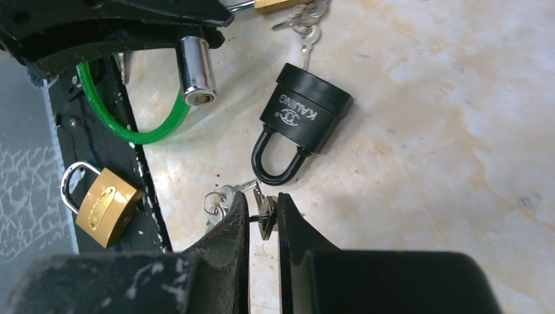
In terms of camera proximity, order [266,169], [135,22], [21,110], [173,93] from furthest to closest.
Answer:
1. [21,110]
2. [173,93]
3. [266,169]
4. [135,22]

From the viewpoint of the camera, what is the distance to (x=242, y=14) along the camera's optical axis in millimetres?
262

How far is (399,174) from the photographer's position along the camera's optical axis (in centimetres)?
19.3

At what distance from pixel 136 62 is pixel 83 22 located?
0.14m

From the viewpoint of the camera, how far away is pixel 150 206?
0.928 ft

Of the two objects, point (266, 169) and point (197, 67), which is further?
point (266, 169)

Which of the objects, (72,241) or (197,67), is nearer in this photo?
(197,67)

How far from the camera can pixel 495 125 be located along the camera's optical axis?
6.83 inches

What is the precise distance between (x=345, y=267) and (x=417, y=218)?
17.7 cm

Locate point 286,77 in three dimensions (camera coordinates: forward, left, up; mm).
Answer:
(206, -6, 59)

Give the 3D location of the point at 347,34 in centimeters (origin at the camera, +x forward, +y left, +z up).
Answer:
(21.8, -5.4, 9.6)

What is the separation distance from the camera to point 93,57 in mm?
188

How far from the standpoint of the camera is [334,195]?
21.0 cm

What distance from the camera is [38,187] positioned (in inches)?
14.13

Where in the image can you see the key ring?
[216,199]

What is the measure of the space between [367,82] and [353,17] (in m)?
0.05

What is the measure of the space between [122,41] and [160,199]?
15.3 cm

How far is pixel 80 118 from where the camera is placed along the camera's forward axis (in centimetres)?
33.7
